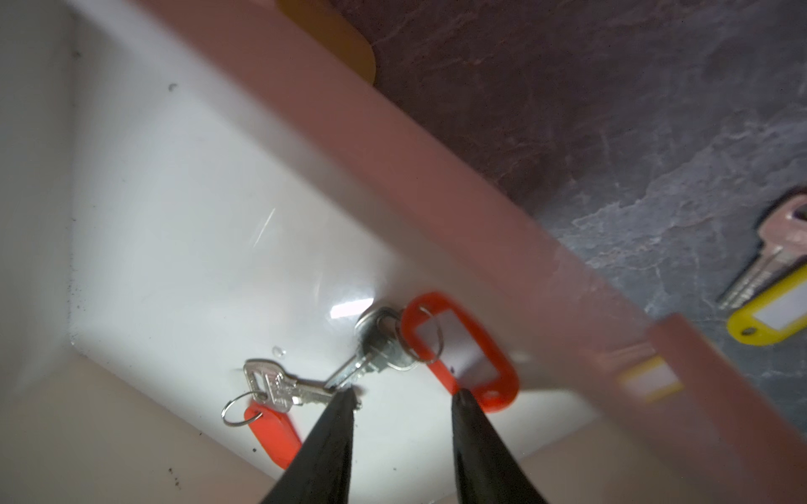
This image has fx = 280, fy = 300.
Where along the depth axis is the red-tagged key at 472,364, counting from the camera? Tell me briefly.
Close to 9.1 centimeters.
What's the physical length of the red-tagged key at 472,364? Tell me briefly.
Around 4.7 centimeters, longest side.
